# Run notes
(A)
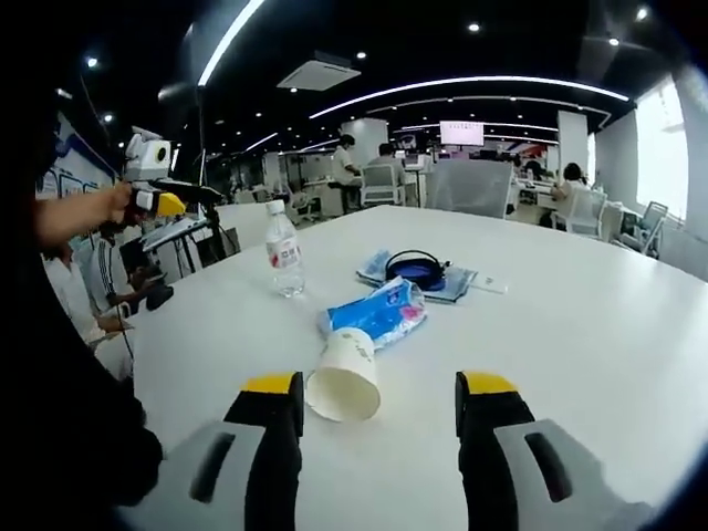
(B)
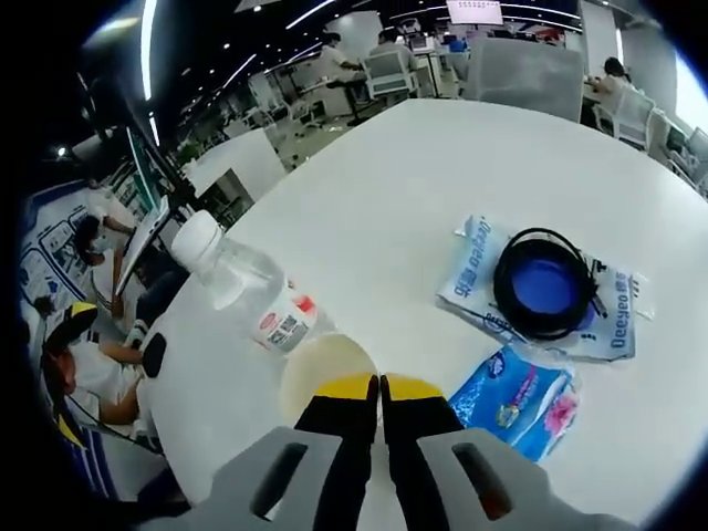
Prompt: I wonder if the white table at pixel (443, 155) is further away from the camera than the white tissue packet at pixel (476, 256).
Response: yep

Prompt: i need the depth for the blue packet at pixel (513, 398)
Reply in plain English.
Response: I'd say 5.1 inches.

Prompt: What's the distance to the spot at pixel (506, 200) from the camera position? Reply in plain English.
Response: Somewhere near 11.4 inches.

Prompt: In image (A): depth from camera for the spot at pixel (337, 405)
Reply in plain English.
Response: Looks like 7.6 inches.

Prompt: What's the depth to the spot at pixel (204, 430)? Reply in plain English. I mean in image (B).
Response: About 8.0 inches from the camera.

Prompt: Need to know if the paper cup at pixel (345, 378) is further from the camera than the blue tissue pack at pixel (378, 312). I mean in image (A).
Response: nope

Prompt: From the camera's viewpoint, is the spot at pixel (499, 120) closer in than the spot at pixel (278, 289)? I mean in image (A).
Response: nope

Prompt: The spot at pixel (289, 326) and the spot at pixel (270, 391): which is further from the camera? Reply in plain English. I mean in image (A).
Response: The farther one is the spot at pixel (289, 326).

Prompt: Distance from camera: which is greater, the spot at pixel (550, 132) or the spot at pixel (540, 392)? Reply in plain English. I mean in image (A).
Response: Farther: the spot at pixel (550, 132)

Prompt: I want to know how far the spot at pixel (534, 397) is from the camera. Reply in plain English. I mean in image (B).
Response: Depth: 4.7 inches.

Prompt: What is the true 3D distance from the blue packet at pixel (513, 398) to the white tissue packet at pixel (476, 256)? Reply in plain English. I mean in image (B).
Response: It's about 5.8 inches.

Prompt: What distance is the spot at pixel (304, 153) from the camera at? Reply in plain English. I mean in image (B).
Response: 110.8 inches.

